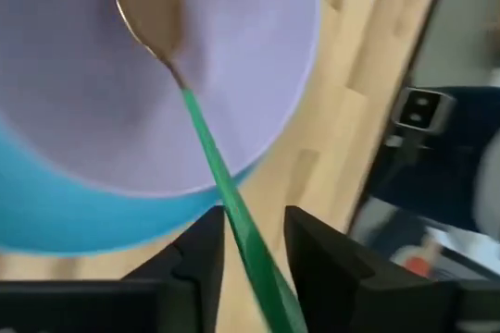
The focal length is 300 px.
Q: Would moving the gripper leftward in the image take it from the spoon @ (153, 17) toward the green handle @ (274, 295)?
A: no
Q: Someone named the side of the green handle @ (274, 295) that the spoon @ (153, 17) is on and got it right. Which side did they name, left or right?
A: left
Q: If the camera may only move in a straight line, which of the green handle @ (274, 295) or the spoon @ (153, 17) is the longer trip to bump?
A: the spoon
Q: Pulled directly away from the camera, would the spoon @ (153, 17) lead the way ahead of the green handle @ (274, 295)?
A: yes
